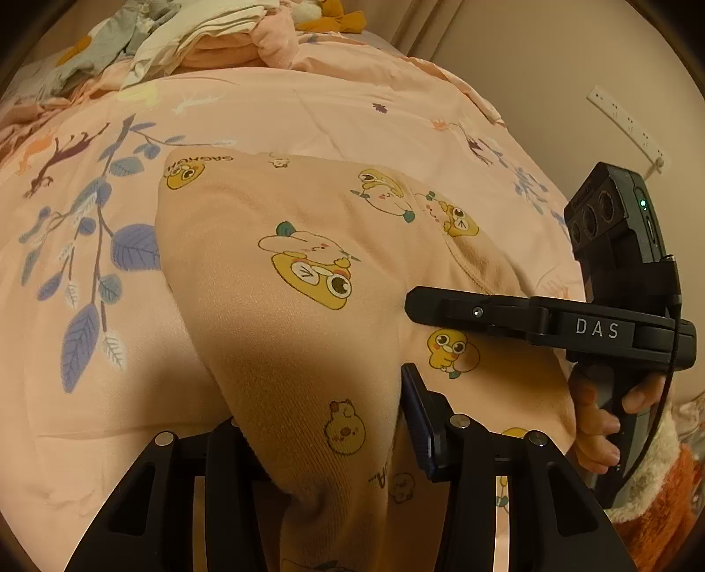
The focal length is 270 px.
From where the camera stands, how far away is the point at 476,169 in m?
0.324

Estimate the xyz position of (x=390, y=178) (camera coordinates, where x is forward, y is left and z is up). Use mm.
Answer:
(160, -25, 80)

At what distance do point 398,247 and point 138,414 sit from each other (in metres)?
0.149

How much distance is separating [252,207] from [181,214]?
3.3 cm

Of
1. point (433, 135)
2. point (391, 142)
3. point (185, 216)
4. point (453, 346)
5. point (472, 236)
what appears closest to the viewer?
point (185, 216)

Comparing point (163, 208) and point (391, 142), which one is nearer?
point (163, 208)

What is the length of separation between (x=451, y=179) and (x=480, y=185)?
57 mm

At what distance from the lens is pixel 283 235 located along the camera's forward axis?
0.103 meters

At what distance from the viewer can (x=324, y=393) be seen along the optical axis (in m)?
0.075

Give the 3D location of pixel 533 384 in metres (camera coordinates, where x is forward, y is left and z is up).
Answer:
(0.127, -0.106, -0.048)

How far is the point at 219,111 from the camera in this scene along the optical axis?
211mm

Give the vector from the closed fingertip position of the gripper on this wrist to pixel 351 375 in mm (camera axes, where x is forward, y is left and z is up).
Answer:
(-49, 0, 12)

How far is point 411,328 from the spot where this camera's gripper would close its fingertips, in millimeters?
38

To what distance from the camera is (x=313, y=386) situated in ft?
0.244

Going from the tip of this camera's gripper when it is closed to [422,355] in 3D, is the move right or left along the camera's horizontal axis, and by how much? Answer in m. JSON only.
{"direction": "right", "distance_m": 0.036}

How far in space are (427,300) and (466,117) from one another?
60.3cm

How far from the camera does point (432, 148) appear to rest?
1.006ft

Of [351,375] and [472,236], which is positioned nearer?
[351,375]

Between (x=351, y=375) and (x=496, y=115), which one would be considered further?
(x=496, y=115)

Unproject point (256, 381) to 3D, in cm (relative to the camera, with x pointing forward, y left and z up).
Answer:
(7.2, 2.7, -2.3)

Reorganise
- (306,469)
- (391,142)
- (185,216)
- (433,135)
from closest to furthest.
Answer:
(306,469)
(185,216)
(391,142)
(433,135)

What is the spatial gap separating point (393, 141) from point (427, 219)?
19.1cm

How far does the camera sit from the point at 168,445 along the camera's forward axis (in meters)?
0.061

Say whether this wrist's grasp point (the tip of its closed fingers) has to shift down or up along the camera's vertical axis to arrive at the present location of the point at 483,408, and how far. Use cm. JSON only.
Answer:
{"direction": "down", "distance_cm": 2.0}

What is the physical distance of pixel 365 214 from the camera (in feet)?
0.450

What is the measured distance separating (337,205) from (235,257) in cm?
6.5

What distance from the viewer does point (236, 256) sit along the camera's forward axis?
88mm
